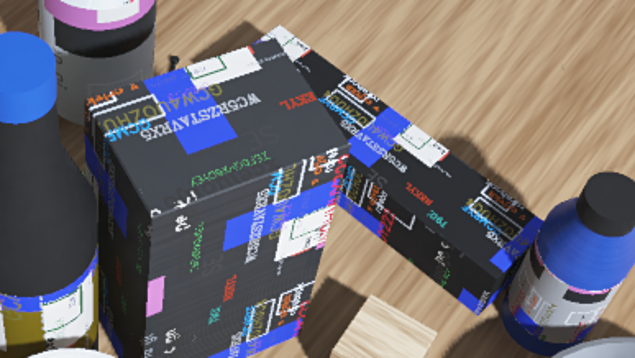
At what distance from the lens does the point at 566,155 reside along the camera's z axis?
2.487 feet

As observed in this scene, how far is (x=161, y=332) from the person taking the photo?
568 millimetres

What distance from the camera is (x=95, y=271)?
0.545 m

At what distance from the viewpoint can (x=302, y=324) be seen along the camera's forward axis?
25.40 inches

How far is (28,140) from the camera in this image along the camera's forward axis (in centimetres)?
45.4

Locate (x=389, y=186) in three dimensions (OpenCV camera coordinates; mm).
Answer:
(39, 4, 673)

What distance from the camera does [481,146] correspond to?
752 mm

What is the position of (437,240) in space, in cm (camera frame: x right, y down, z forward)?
(6.4, 3.3, 66.3)

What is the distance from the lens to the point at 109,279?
23.20 inches

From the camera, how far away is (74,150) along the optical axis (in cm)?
70.7

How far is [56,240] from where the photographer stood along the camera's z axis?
494 mm
